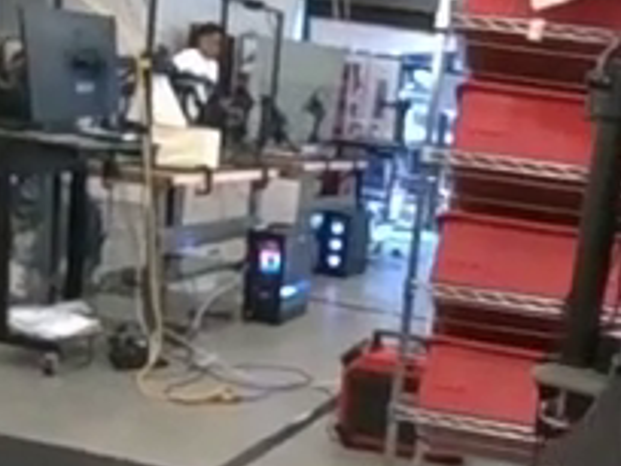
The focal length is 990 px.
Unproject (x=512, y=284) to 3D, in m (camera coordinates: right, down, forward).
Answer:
(0.532, 0.133, 2.578)

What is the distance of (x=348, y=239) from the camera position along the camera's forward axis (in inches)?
225.35

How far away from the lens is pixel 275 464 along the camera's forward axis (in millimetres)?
3395

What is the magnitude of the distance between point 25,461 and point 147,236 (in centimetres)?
145.6

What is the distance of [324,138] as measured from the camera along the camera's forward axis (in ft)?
18.357

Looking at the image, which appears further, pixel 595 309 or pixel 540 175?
pixel 540 175

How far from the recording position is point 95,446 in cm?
346.2

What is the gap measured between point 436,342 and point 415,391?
215mm

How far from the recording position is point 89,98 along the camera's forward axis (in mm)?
4438

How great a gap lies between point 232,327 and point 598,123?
4.016 metres

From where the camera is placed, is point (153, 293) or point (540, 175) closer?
point (540, 175)

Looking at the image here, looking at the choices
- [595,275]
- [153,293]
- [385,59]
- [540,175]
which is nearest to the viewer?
[595,275]

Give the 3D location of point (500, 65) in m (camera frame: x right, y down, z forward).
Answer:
(0.492, -0.430, 2.571)

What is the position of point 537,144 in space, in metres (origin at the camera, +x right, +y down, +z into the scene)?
(0.585, -0.231, 2.545)

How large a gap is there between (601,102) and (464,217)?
1.383m

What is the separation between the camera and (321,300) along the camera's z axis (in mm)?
5785

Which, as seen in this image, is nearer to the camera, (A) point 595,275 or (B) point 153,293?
(A) point 595,275

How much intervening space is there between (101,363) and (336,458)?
1.295 m

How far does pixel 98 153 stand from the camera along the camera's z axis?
171.56 inches

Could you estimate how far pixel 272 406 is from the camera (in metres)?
3.973

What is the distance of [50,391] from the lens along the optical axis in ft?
13.127

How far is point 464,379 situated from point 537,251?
40.8cm

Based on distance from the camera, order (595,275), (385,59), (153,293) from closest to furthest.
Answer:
(595,275) < (153,293) < (385,59)
